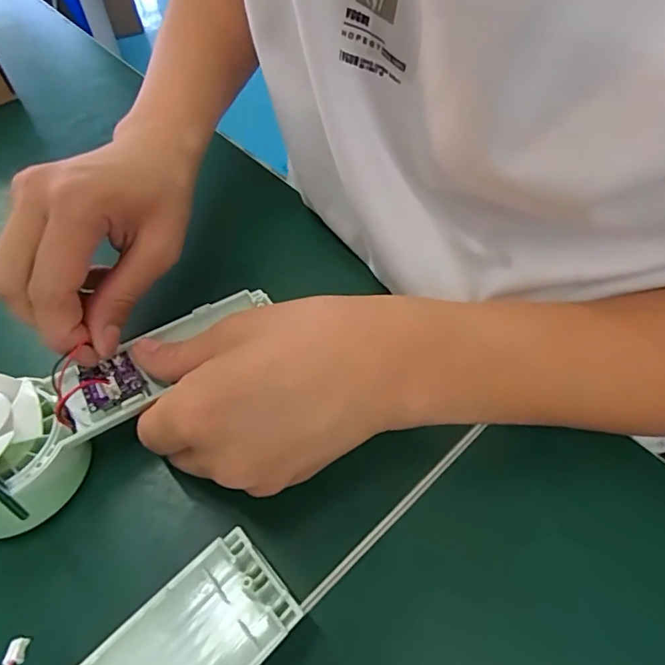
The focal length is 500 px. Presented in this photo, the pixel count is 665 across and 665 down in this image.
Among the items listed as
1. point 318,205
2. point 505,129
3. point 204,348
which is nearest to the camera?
point 505,129

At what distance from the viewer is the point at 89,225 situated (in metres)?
0.216

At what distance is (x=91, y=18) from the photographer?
86.2 centimetres

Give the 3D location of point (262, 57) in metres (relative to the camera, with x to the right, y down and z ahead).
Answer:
(-0.040, -0.160, 0.270)

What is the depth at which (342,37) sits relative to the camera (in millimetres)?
208

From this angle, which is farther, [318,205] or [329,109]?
[318,205]

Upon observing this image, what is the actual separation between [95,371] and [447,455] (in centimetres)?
17.6

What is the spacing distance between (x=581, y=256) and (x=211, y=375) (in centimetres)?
17.5

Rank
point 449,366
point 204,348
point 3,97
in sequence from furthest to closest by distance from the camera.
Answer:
1. point 3,97
2. point 204,348
3. point 449,366

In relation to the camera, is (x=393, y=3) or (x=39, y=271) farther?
(x=39, y=271)

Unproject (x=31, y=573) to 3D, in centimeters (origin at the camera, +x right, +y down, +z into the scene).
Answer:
(-13.4, 10.5, 23.6)

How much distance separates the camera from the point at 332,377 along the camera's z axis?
200mm

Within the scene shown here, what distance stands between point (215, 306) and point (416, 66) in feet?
0.526

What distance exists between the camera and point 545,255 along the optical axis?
9.37 inches

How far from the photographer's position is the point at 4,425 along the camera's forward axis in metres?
0.212

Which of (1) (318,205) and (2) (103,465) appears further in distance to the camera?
(1) (318,205)

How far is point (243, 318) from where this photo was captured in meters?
0.226

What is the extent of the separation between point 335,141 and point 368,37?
4.8cm

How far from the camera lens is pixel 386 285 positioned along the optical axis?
10.75 inches

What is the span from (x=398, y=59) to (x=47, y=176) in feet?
0.545

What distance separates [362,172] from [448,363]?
0.332 ft

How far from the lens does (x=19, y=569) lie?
23.7 centimetres

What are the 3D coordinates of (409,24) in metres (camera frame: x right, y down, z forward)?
(0.032, -0.125, 0.187)
